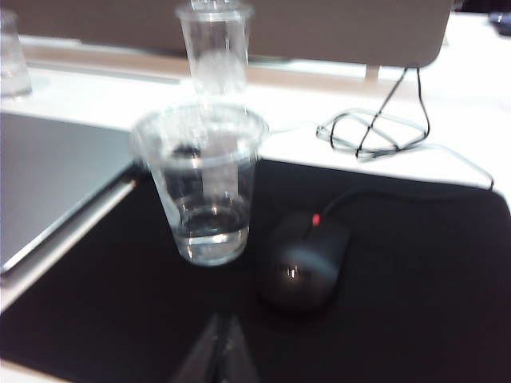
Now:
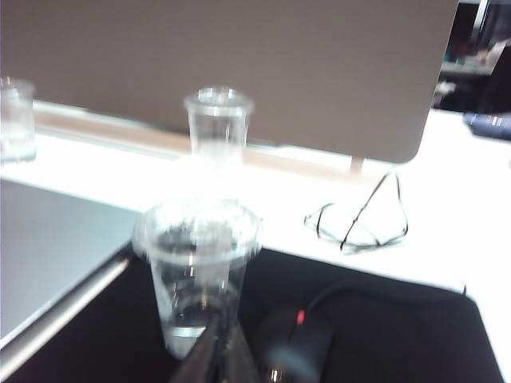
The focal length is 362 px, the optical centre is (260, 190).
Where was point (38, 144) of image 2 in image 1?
[32, 79]
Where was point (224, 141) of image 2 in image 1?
[225, 52]
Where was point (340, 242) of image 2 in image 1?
[355, 149]
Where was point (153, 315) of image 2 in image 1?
[164, 228]
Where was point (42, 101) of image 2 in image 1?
[32, 36]
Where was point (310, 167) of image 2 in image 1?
[320, 79]
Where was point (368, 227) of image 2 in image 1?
[385, 132]
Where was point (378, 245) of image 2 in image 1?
[397, 150]
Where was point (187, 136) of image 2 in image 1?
[186, 58]
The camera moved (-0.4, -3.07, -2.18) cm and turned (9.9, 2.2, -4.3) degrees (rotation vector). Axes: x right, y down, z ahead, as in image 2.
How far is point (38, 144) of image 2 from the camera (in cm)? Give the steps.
In image 1: (32, 79)
Lens distortion: small
Corrected for the turn = (32, 79) rotated by (-9.9, -2.2, 4.3) degrees = (29, 126)
Disparity in y = 126 - 144 = -18 px
Pixels from centre = 126 - 190 = -64 px
Depth = (focal length × move down - pixels from centre × move ahead) / disparity = (362 × (-3.07) - (-64) × (-2.18)) / (-18) = (-1111.34 - 139.52) / (-18) = -1250.86 / (-18) = 69.5 cm
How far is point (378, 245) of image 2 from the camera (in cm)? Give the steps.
In image 1: (397, 150)
Lens distortion: small
Corrected for the turn = (397, 150) rotated by (-9.9, -2.2, 4.3) degrees = (381, 223)
Disparity in y = 223 - 245 = -22 px
Pixels from centre = 223 - 190 = 33 px
Depth = (focal length × move down - pixels from centre × move ahead) / disparity = (362 × (-3.07) - 33 × (-2.18)) / (-22) = (-1111.34 - (-71.94)) / (-22) = -1039.4 / (-22) = 47.2 cm
